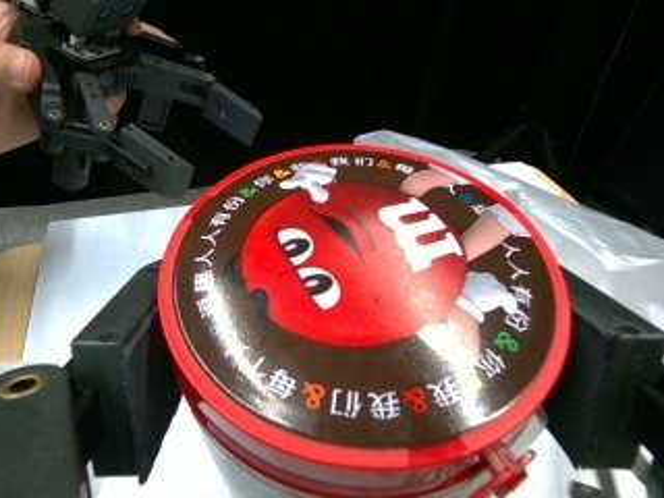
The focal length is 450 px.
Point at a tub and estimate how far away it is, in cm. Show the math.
Location: (366, 312)
Edges: (160, 319), (569, 319)
Size in the image = 569 - 160 = 409 px
True size ≈ 6.6 cm
Depth = focal length × true size / size in the image = 450 × 6.6 / 409 = 7.3 cm
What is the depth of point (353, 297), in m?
0.074
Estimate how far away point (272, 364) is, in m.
0.067
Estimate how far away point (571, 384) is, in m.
0.076
